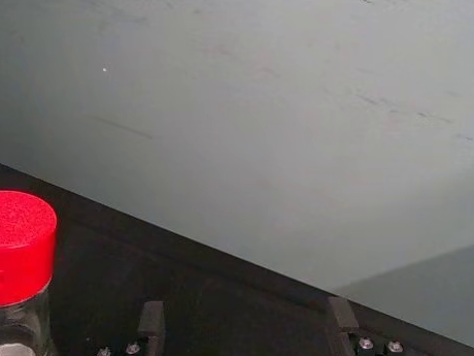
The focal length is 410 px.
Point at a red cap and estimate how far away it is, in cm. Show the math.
Position in the image: (2, 231)
Edges: (2, 191), (2, 305)
Apparent span = 305 - 191 = 114 px
Actual span: about 3.3 cm
Depth = focal length * actual span / apparent span = 410 * 3.3 / 114 = 11.9 cm
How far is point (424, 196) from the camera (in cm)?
63.9
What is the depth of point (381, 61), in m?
0.579
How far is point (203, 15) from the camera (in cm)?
61.2
